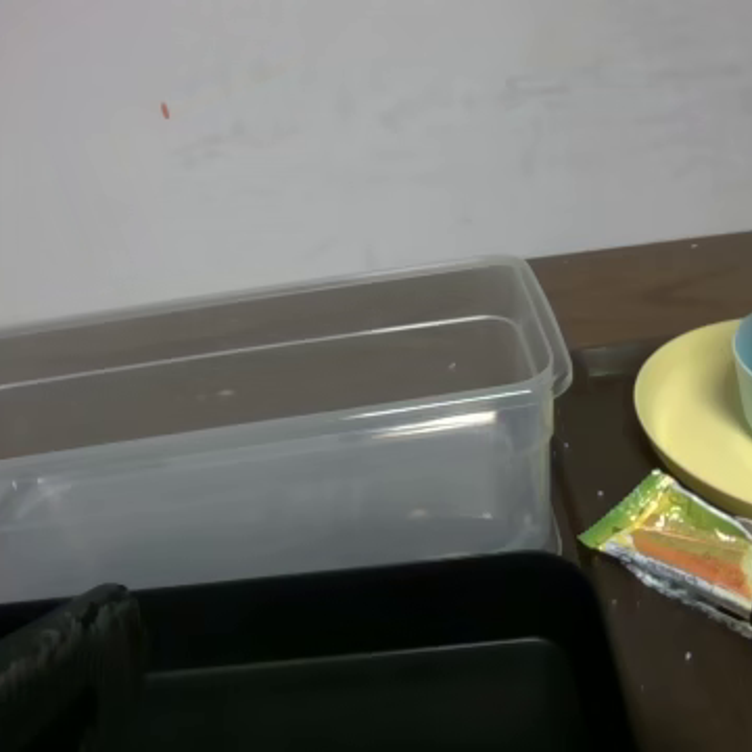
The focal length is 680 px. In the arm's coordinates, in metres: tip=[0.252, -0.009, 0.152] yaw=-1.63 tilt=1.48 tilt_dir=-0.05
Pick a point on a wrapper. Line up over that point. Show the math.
Wrapper: pixel (713, 548)
Spot straight below the gripper: below the picture
Offset right in the picture ≈ 0.104 m
Offset up in the picture ≈ 0.147 m
Picture right, in the arm's axes = (cos(yaw), sin(yaw)) = (cos(-1.63), sin(-1.63)) = (-0.059, -0.998)
Picture up, in the arm's axes = (-sin(yaw), cos(yaw)) = (0.998, -0.059)
Move = offset right · picture right + offset up · picture up = 0.104 · (-0.059, -0.998) + 0.147 · (0.998, -0.059) = (0.141, -0.112) m
Target = tip + move = (0.252, -0.009) + (0.141, -0.112) = (0.393, -0.121) m
Length of the move = √(0.141² + (-0.112)²) = 0.180 m
Already lined up (within 0.02 m)? 0.180 ≥ 0.02, so no
